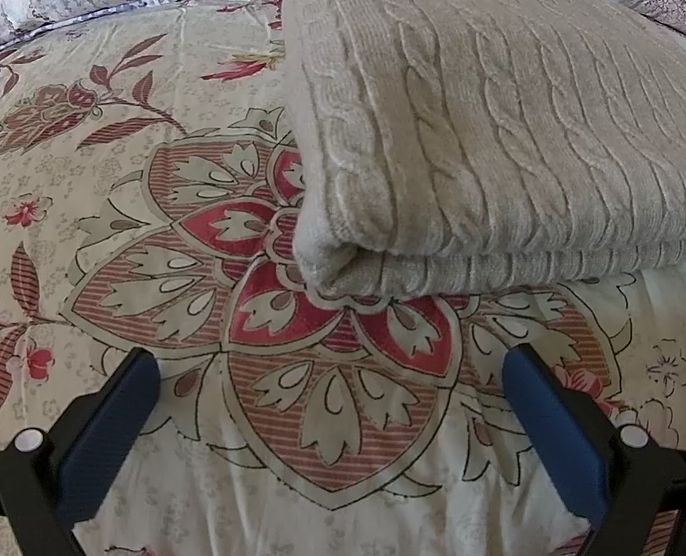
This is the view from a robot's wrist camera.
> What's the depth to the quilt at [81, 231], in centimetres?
~14.1 centimetres
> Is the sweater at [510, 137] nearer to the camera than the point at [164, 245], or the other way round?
The sweater at [510, 137]
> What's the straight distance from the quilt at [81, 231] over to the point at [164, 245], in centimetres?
~4.1 centimetres
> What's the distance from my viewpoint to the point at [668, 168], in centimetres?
~10.7 centimetres
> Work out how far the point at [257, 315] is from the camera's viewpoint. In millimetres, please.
~124 millimetres
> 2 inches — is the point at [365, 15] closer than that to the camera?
No
